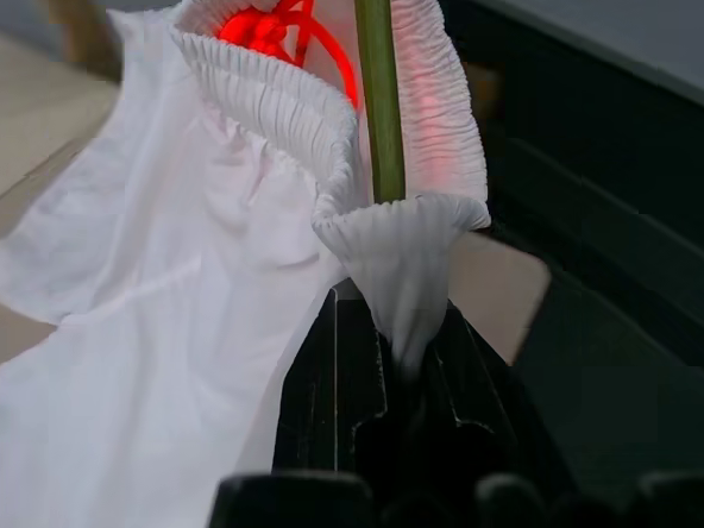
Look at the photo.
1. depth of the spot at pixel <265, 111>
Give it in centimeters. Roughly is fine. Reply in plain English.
The camera sees the spot at pixel <265, 111> at a depth of 12 cm.
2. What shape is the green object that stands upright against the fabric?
Long, straight and thin
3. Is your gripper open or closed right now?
Closed on the fabric
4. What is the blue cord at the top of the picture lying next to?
The cord is actually bright red-orange, not blue, and it lies by the gathered white fabric.
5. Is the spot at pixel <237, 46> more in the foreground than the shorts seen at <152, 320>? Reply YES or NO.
YES
